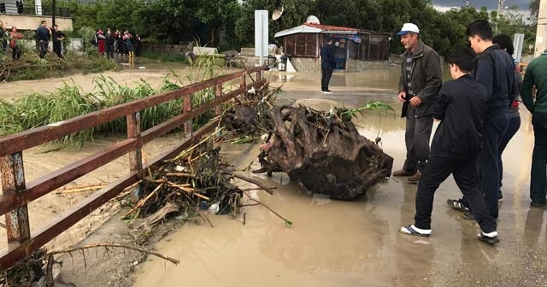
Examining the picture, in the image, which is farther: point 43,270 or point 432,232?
point 432,232

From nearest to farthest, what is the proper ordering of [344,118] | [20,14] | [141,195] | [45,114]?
[141,195], [344,118], [45,114], [20,14]

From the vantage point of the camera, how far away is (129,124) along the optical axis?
431 cm

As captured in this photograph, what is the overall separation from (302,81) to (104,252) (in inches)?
632

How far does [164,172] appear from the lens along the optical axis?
448cm

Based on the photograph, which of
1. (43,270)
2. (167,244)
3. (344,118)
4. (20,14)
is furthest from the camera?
(20,14)

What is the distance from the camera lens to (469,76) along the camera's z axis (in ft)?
12.8

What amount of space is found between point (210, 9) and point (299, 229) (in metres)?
27.5

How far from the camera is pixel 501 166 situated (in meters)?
4.96

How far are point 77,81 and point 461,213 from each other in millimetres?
14950

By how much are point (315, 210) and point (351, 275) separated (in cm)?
125

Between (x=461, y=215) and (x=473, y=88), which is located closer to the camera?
(x=473, y=88)

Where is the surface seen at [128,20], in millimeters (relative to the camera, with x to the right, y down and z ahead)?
(-10092, -8544, 34031)

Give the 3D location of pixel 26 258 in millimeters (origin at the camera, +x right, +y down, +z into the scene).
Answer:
(-1431, 667, 2836)

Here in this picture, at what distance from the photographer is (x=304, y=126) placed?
16.1 feet

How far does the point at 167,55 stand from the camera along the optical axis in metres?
31.2

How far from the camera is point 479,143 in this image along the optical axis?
382 centimetres

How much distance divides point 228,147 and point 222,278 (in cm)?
386

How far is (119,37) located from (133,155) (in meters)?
26.0

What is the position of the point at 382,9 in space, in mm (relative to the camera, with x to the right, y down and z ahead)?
(8044, -9874, 36062)

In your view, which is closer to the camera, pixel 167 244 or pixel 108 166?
pixel 167 244

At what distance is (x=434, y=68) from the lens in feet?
17.4

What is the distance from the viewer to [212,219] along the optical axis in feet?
14.1
